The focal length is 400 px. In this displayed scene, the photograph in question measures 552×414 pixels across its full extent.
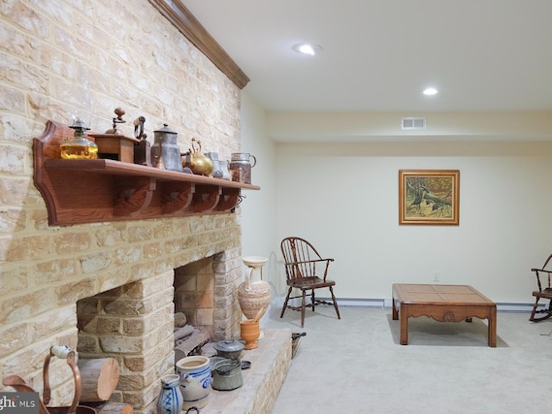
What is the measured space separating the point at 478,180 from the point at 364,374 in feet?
10.9

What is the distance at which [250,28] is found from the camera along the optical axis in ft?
8.33

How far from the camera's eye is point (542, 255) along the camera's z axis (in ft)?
17.3

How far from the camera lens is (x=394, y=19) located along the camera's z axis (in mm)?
2362

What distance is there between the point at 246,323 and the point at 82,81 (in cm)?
208

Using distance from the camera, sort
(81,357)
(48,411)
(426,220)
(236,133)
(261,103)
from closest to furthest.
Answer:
(48,411)
(81,357)
(236,133)
(261,103)
(426,220)

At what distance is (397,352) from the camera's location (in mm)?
3814

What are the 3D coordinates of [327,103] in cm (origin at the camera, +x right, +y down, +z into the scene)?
(57, -115, 446)

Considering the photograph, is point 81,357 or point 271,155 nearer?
point 81,357

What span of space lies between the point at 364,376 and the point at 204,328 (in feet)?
4.52

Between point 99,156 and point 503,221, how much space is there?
210 inches

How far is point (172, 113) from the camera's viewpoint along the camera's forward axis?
7.39 feet

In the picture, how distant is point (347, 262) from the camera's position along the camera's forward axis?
219 inches

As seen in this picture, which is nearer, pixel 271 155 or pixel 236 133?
pixel 236 133

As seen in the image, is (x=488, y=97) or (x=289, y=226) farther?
(x=289, y=226)

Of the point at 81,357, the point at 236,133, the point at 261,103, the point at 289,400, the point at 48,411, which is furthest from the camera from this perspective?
the point at 261,103

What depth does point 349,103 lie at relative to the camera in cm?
444

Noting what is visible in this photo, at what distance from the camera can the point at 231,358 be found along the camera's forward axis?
2.61 meters

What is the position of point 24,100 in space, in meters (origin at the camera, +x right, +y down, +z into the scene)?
(-0.77, -0.33, 1.24)

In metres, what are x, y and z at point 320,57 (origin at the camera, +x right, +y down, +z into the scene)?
(0.34, -1.12, 3.02)

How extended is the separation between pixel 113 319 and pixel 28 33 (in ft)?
4.12

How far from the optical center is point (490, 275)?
5.35 m

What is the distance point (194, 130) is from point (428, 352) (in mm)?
2977
